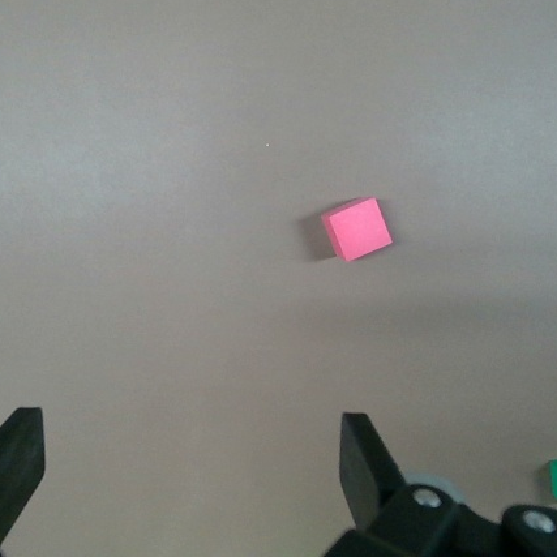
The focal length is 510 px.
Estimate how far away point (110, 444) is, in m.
0.706
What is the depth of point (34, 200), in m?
0.672
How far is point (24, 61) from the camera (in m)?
0.654
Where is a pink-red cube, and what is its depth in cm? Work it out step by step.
Location: (358, 231)
Edge pixels: (330, 239), (383, 218)
Size in pixels = √((383 - 330)² + (239 - 218)²) = 57 px
Physical size ≈ 6.7 cm
Depth = focal length × physical size / size in pixels = 510 × 6.7 / 57 = 59.9 cm
